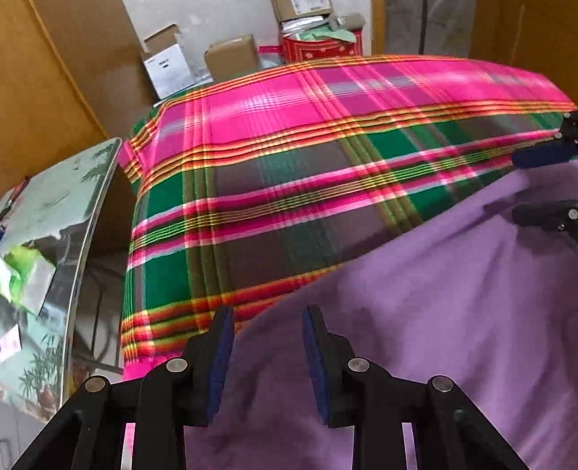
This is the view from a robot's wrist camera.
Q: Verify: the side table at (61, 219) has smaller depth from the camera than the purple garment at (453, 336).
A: No.
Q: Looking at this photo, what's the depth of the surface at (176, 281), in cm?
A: Approx. 17.1 cm.
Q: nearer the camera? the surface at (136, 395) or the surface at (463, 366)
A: The surface at (136, 395).
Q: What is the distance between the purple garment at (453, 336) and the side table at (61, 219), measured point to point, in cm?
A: Approx. 62.0 cm.
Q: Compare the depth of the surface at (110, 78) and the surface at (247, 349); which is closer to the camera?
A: The surface at (247, 349).
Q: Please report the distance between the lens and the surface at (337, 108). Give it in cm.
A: Approx. 26.4 cm.
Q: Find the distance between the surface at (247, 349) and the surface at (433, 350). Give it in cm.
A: Approx. 10.1 cm.
